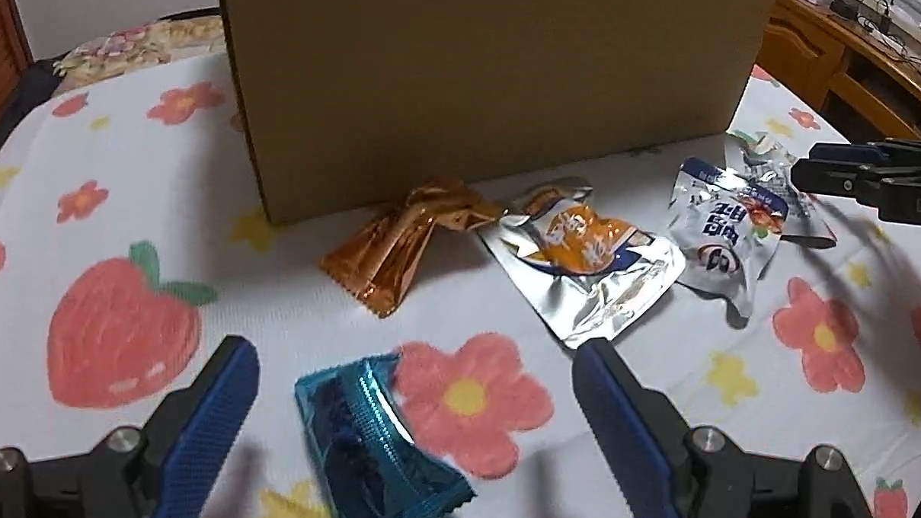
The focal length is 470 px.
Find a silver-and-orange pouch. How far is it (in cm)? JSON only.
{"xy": [590, 269], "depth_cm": 17.4}
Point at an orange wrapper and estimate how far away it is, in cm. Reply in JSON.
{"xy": [407, 242], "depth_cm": 17.4}
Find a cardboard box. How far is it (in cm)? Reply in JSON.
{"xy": [484, 55], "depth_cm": 17.1}
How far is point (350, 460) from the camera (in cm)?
11.4
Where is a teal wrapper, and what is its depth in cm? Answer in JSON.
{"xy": [373, 455], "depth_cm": 11.4}
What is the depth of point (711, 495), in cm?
5.4
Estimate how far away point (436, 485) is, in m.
0.110
